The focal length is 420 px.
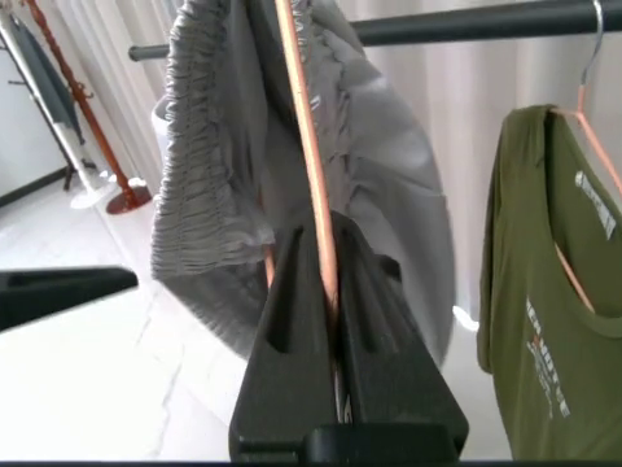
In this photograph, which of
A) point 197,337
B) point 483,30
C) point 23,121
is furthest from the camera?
point 23,121

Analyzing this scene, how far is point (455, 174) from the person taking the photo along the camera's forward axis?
1256 millimetres

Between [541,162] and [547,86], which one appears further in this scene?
[547,86]

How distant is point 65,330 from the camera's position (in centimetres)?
197.5

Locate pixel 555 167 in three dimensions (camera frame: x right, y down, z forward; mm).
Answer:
(229, -62, 408)

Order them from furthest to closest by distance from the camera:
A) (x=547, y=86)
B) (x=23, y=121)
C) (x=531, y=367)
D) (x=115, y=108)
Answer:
(x=23, y=121), (x=115, y=108), (x=547, y=86), (x=531, y=367)

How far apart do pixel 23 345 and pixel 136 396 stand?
81.7cm

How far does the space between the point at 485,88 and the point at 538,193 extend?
2.393 ft

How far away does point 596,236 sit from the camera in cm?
34.9

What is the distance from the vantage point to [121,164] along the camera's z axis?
10.074 feet

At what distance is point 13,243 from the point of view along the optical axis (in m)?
2.882

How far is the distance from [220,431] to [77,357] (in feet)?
2.861

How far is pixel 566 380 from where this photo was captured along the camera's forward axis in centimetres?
42.4

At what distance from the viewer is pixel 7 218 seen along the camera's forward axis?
3293 mm

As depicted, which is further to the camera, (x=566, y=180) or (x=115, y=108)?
(x=115, y=108)

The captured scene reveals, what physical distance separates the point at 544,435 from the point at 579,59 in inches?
29.30

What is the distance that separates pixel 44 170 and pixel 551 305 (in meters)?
4.289

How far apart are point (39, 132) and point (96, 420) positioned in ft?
10.230

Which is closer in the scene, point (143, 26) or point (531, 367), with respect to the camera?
point (531, 367)

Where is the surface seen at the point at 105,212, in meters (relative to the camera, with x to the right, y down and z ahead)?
(-1.550, -0.162, 3.051)

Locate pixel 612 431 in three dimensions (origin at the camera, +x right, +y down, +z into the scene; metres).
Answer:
(0.239, 0.157, 0.345)

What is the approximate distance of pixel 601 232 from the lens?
0.343m

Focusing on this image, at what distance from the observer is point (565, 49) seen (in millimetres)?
892
